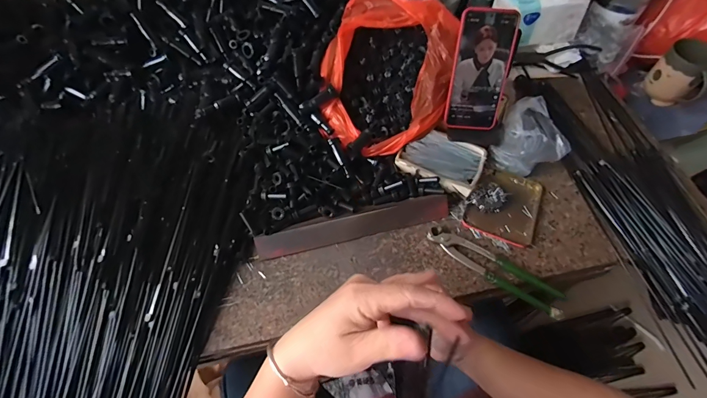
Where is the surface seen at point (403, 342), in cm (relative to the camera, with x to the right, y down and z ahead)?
(3.1, 9.1, 22.2)

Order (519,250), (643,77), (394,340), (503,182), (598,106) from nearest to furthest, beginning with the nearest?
(394,340)
(519,250)
(503,182)
(598,106)
(643,77)

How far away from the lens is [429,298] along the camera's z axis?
241 mm

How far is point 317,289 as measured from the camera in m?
0.483

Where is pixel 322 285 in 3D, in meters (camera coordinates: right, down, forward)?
(-0.043, 0.119, 0.485)

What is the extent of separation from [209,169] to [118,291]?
0.635 feet

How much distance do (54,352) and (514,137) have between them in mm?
679

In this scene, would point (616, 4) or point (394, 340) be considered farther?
point (616, 4)

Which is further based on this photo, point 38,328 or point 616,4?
point 616,4

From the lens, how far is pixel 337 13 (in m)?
0.630

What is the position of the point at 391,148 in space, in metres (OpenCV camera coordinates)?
(0.058, -0.079, 0.541)

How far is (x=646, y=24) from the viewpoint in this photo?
72.8 cm

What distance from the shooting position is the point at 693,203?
0.540 metres

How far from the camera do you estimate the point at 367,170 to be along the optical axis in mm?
565

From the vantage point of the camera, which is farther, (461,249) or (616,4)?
(616,4)

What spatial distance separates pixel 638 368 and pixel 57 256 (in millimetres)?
1497

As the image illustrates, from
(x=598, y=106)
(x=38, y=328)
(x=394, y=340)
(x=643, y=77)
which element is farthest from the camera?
(x=643, y=77)

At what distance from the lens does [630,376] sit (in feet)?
3.600

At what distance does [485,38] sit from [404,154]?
0.644 ft

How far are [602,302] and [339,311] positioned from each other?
4.390 ft

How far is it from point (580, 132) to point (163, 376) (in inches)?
28.43

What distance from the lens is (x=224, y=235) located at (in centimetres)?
49.0

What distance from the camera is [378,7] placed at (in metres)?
0.584
